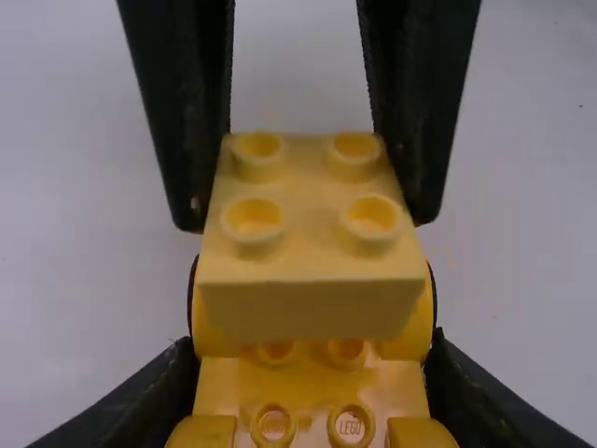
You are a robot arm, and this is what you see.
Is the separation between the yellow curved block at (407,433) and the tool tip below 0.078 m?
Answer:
Yes
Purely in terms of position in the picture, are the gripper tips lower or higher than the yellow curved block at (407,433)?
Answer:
Higher
